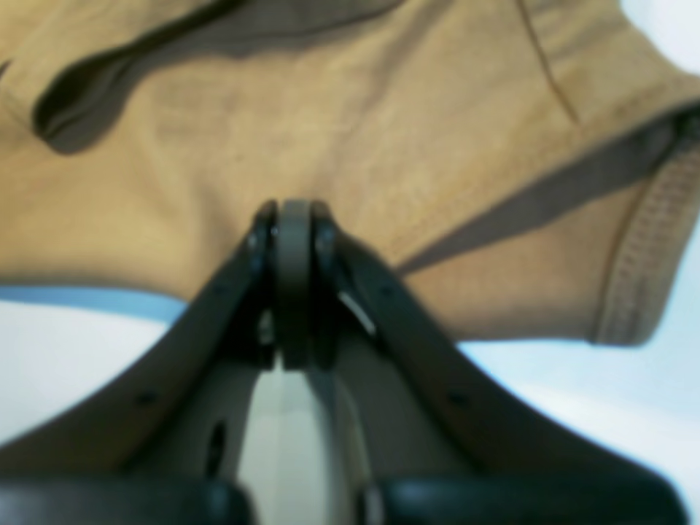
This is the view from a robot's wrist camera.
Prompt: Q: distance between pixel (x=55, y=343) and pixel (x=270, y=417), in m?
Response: Approx. 0.084 m

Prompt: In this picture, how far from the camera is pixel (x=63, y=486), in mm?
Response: Approx. 35 mm

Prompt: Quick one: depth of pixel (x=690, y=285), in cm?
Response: Approx. 11.1 cm

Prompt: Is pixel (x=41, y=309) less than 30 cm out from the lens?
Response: Yep

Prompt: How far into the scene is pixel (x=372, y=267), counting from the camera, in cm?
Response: Approx. 9.0 cm

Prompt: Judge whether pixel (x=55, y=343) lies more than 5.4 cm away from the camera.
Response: Yep

